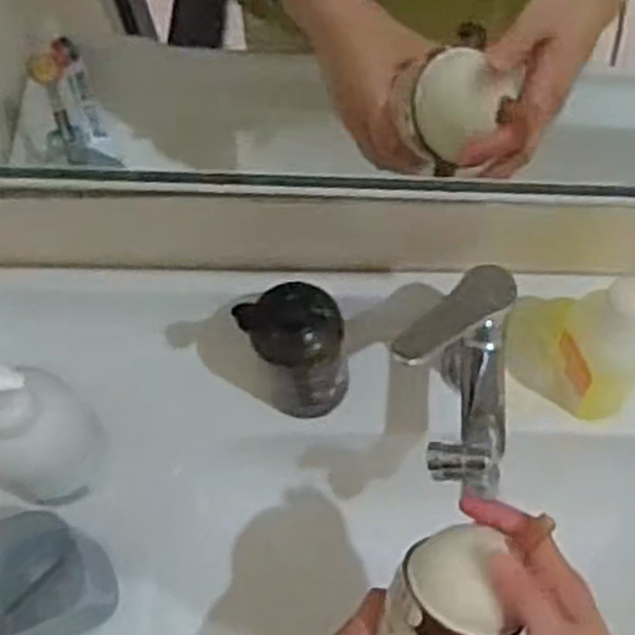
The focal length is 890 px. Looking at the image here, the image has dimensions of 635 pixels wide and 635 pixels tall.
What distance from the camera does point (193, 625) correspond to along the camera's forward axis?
685 millimetres

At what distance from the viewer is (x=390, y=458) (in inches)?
30.60

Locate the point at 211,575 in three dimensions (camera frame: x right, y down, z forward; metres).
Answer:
(-0.085, 0.207, 0.704)

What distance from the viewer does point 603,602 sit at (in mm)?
675

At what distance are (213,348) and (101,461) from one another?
4.94 inches

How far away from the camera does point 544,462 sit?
70.0 cm

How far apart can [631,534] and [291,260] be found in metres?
0.345

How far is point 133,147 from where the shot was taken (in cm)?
86.5

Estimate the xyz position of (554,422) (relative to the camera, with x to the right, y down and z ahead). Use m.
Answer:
(0.192, 0.085, 0.700)

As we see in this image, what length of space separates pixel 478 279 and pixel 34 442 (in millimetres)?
307

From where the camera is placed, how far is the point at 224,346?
73.8cm

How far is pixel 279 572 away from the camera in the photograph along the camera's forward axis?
2.725ft

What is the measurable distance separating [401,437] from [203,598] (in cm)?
21.6

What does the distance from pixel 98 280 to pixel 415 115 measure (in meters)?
0.281

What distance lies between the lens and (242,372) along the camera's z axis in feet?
2.409

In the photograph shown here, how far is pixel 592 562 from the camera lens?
68.3 centimetres

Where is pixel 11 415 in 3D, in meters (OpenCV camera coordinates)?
(-0.187, 0.064, 0.580)

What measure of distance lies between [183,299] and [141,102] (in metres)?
0.238
